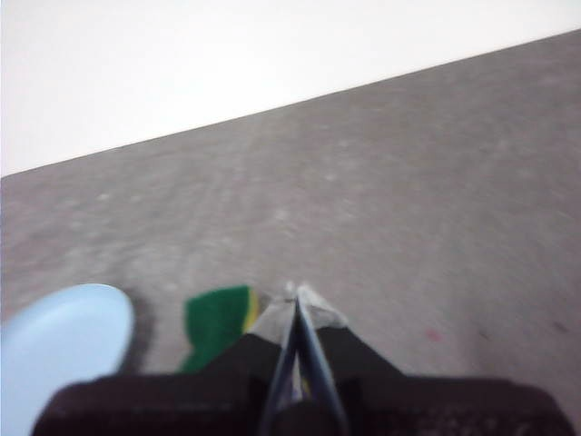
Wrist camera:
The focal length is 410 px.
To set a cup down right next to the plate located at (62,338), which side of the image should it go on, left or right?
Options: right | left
left
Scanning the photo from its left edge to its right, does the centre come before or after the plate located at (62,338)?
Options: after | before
after
